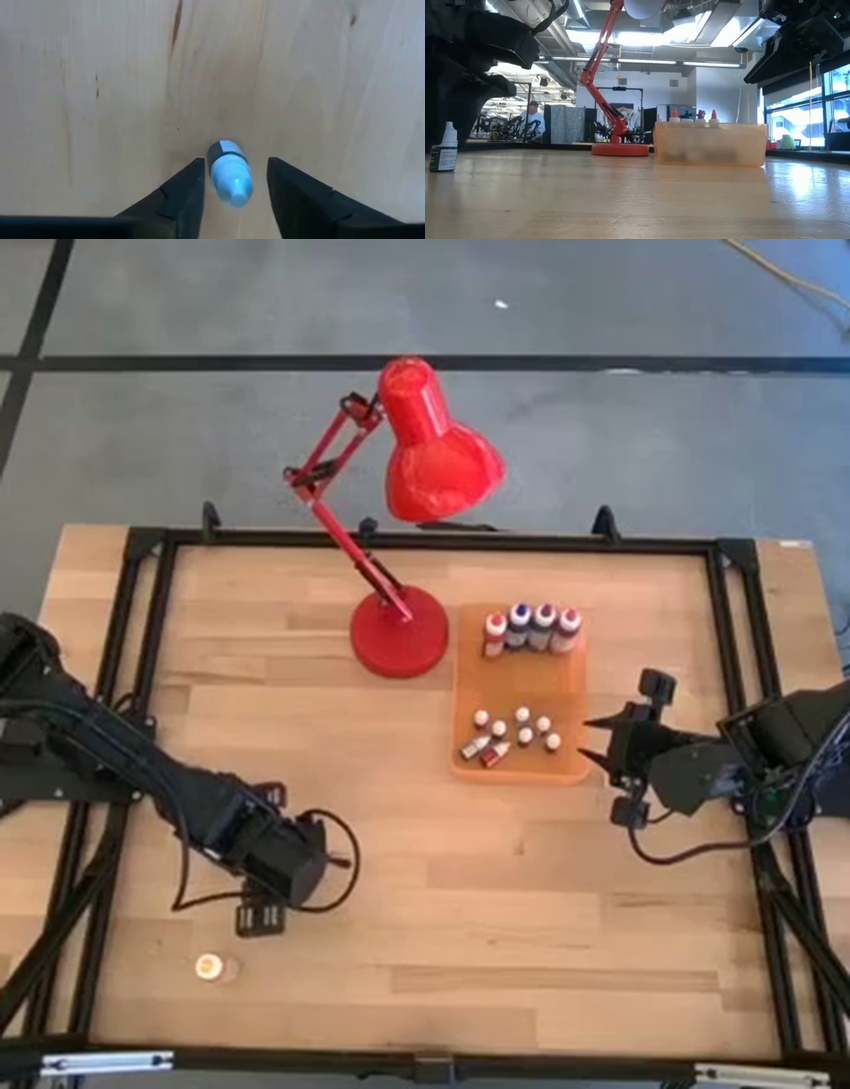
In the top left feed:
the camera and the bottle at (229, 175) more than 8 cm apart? Yep
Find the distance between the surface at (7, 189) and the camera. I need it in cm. Maybe 11.7 cm.
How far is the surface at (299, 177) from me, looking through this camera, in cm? It's 8.3 cm away.
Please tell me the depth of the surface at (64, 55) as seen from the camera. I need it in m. Looks like 0.112 m.
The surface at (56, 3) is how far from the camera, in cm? 10.8 cm or so.
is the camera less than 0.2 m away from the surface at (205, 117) Yep
